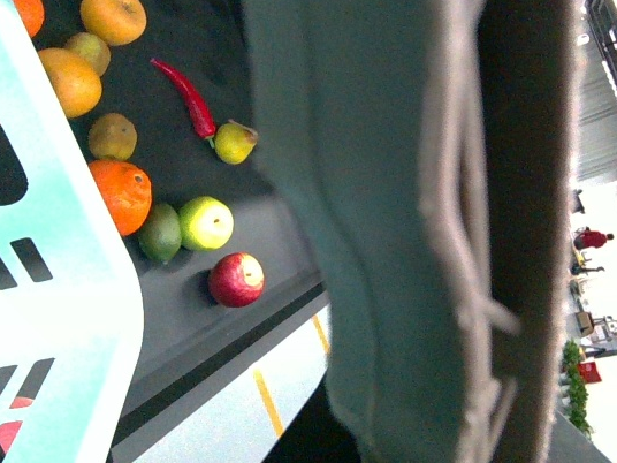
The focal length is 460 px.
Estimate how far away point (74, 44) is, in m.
0.580
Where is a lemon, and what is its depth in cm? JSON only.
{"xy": [112, 137], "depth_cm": 57.6}
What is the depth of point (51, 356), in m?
0.230
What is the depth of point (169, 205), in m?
0.620
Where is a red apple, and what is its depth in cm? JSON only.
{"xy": [237, 275], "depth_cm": 66.4}
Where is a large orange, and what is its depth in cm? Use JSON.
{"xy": [124, 186], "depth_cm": 51.8}
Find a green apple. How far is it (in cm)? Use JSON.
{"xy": [206, 218], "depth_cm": 64.4}
